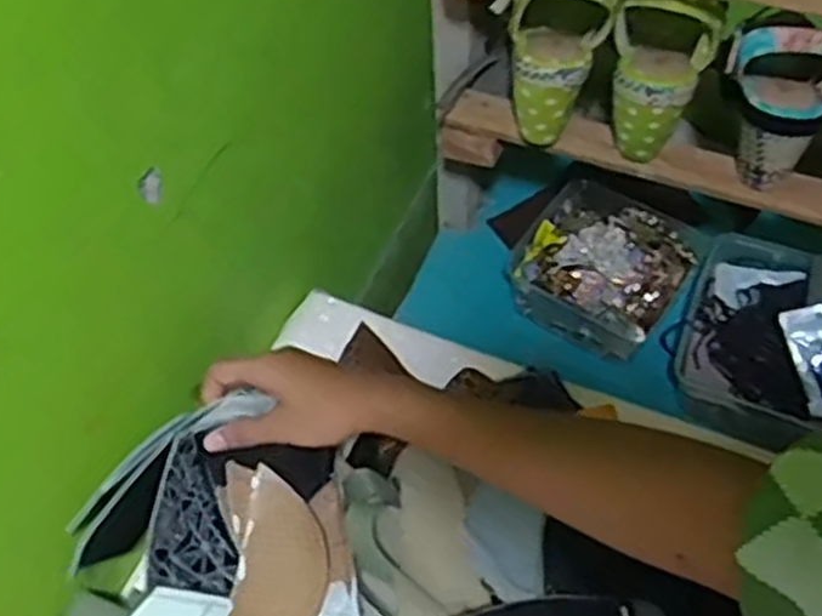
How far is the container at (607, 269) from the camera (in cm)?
94.2
